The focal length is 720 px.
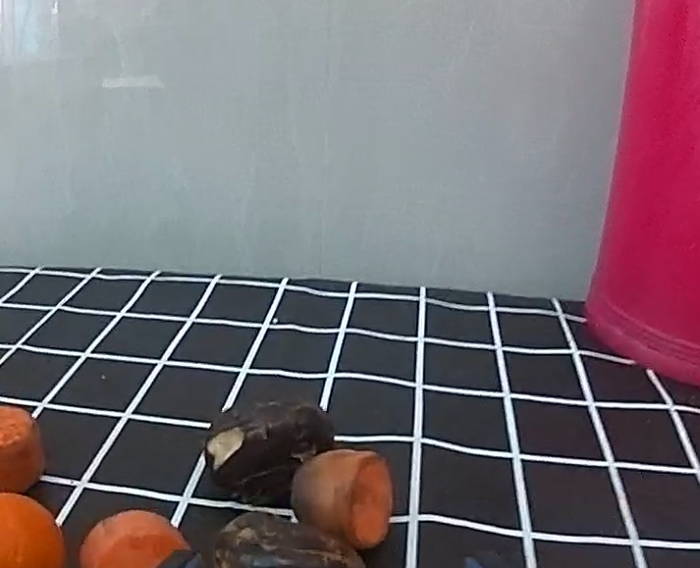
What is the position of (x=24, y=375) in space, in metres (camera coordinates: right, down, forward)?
(-0.147, 0.038, 0.307)

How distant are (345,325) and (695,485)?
0.615ft

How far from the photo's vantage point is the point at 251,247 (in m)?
0.460

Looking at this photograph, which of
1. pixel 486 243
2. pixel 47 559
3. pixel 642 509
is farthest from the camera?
pixel 486 243

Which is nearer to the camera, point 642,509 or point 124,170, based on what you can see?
point 642,509

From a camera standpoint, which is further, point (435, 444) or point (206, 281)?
point (206, 281)

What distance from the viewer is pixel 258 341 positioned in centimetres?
35.0

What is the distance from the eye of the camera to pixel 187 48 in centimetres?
42.3

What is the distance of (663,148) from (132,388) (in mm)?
270

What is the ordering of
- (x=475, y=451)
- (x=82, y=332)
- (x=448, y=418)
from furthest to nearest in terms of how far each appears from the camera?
(x=82, y=332) > (x=448, y=418) > (x=475, y=451)

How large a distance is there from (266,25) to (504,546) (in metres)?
0.322

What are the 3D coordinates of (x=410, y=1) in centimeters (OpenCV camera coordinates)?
(3.5, -16.5, 40.4)

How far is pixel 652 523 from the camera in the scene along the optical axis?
234 millimetres

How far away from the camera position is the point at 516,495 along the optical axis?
0.247 meters

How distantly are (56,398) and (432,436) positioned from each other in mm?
157

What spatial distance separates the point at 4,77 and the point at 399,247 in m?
0.283

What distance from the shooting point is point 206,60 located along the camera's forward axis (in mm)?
425

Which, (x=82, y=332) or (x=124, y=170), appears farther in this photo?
(x=124, y=170)

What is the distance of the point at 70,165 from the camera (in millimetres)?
452

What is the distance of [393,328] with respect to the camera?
0.370m

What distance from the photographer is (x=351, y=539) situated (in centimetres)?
20.8

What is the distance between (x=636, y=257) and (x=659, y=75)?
0.304ft

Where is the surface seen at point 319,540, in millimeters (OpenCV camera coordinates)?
(-8, 65, 178)
